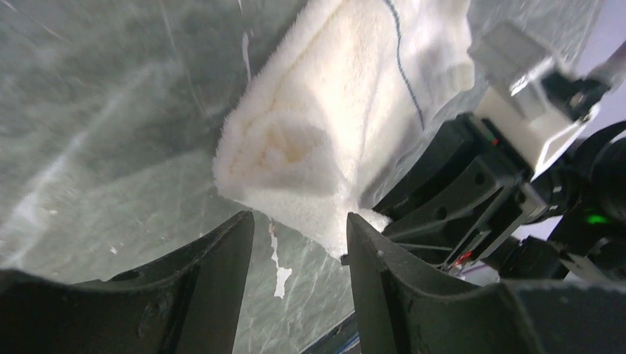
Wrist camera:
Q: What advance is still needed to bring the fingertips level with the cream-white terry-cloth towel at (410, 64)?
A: 13.8 centimeters.
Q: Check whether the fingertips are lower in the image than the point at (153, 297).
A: No.
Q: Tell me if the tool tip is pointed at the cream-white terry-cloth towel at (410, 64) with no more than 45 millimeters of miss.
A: No.
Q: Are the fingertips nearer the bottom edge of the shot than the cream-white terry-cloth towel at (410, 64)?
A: Yes.
